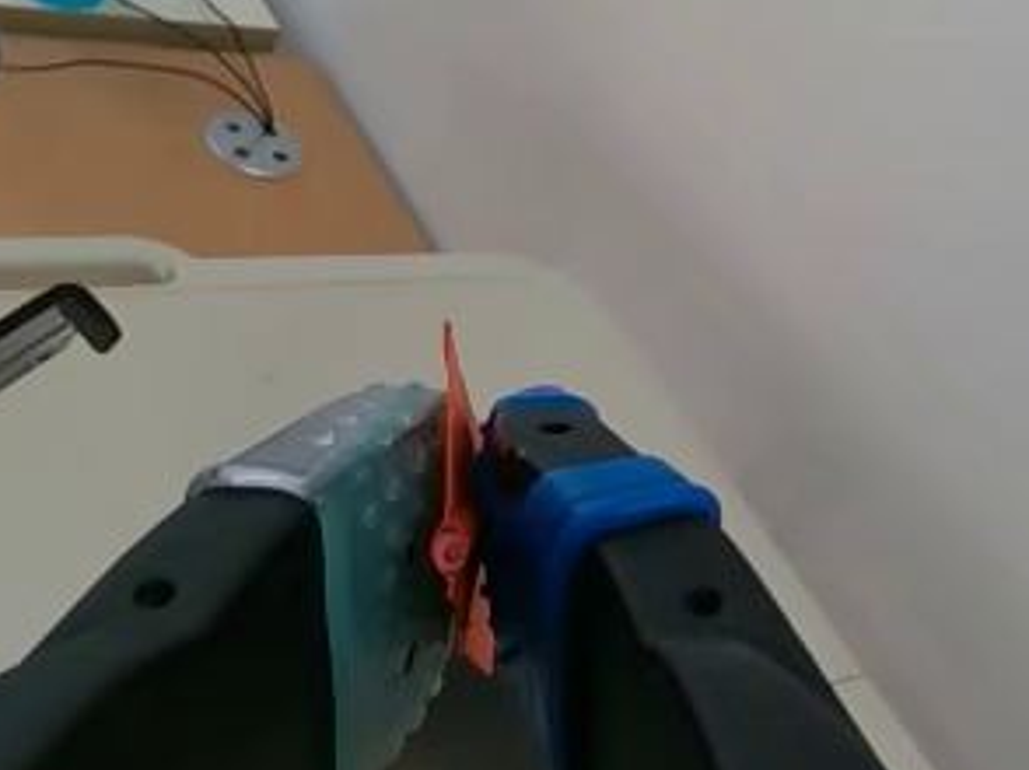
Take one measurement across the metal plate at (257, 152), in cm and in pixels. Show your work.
Actual span: about 7.1 cm
Edges: (209, 126), (298, 167)
Apparent span = sqrt((298 - 209)^2 + (167 - 126)^2) = 98 px
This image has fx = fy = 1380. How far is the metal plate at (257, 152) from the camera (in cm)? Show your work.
Distance from the camera = focal length * actual span / apparent span = 1380 * 7.1 / 98 = 100.0 cm
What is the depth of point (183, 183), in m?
0.961
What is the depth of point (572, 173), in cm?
92.0
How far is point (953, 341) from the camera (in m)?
0.708
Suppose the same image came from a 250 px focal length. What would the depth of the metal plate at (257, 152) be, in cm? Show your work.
Distance from the camera = focal length * actual span / apparent span = 250 * 7.1 / 98 = 18.1 cm
